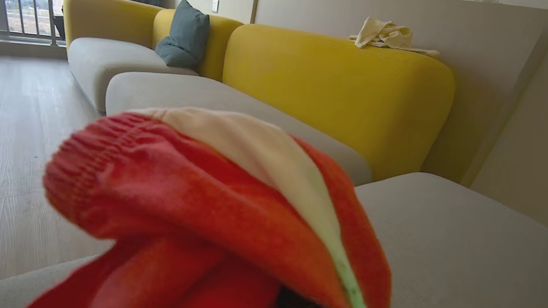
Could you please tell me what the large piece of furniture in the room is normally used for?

Sitting or lounging on

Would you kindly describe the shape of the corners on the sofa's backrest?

Rounded

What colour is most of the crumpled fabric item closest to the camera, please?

Red

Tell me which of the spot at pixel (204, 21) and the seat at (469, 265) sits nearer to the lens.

seat at (469, 265)

